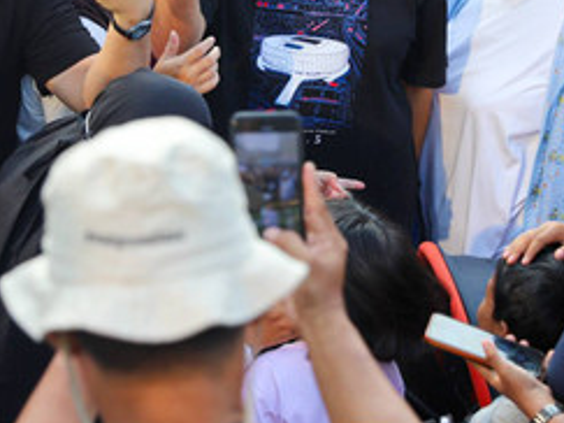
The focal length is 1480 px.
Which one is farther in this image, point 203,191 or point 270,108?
point 270,108

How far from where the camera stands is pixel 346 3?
11.9 ft

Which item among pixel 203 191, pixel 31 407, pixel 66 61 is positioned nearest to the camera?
pixel 203 191

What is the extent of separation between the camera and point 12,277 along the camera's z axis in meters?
1.58

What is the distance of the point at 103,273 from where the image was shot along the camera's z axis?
1485 millimetres

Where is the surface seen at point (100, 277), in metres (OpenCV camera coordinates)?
(-0.18, 0.07, 1.49)

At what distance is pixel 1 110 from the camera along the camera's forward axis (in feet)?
11.1

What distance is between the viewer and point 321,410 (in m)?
2.50

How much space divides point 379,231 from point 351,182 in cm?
59

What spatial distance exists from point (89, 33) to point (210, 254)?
2.07m

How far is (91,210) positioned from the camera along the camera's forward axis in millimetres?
1474

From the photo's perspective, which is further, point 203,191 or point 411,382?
point 411,382

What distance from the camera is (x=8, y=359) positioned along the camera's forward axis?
2.83 meters

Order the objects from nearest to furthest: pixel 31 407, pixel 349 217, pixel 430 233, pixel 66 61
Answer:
pixel 31 407 < pixel 349 217 < pixel 66 61 < pixel 430 233

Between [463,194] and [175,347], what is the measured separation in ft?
7.85

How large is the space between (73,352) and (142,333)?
0.14 meters

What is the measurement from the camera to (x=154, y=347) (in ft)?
4.95

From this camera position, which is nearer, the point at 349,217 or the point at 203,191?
the point at 203,191

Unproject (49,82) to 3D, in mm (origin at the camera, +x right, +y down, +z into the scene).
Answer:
(-526, -292, 3343)

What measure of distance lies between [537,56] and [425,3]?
1.03 feet

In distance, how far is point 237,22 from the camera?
12.2 feet

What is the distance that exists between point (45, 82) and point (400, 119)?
912 millimetres

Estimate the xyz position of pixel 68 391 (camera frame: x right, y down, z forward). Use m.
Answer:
(-0.25, 0.21, 1.76)
